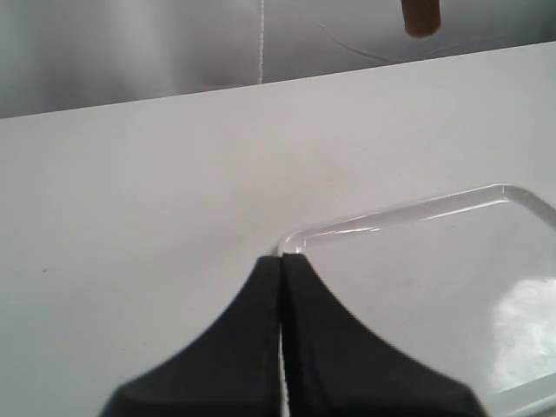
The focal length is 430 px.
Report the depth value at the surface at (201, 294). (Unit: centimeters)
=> 36.6 cm
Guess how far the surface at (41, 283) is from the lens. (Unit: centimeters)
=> 40.5 cm
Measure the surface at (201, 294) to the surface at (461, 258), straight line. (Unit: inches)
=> 8.7 in
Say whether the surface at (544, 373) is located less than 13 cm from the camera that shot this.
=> nope
